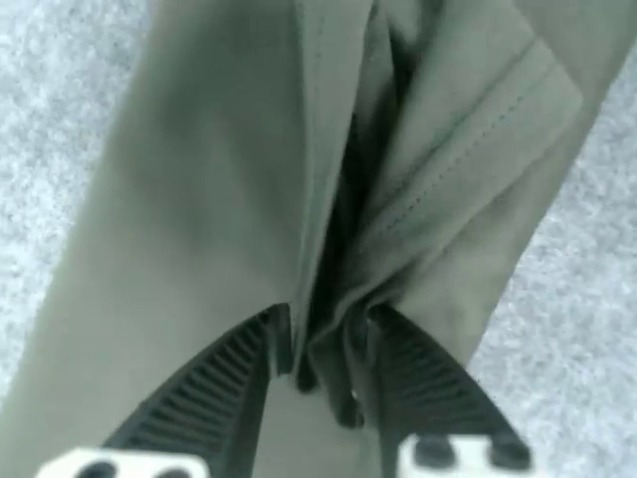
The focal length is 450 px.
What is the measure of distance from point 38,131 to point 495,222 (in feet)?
0.475

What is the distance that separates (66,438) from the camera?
16.0cm

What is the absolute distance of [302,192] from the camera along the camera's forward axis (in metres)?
0.134

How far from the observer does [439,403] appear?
0.294ft

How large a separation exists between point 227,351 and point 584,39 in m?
0.120

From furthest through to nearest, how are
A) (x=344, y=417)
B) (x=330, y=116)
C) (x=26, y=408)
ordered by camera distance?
(x=26, y=408), (x=344, y=417), (x=330, y=116)

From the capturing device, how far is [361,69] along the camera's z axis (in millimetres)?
119

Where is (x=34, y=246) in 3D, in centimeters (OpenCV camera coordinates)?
(-9.6, 0.2, 15.4)

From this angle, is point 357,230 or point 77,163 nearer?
point 357,230

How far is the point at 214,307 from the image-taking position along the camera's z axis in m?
0.145

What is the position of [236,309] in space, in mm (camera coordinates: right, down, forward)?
(-26, 22, 145)

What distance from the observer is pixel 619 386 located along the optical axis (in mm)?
150

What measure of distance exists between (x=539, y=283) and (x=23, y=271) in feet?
0.570

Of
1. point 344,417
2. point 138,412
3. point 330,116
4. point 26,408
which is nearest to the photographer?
point 138,412

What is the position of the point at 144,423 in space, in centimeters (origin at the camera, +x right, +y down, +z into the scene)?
(-3.2, 3.4, 8.4)

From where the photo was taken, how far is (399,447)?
3.07 inches

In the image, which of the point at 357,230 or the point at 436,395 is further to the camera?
the point at 357,230

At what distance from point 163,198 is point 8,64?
2.61 inches

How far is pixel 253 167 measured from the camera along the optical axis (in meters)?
0.134

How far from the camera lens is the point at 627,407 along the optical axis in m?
0.151

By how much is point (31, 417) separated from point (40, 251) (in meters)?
0.063

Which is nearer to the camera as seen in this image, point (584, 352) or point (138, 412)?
point (138, 412)

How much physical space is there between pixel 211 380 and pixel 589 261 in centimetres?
12.0
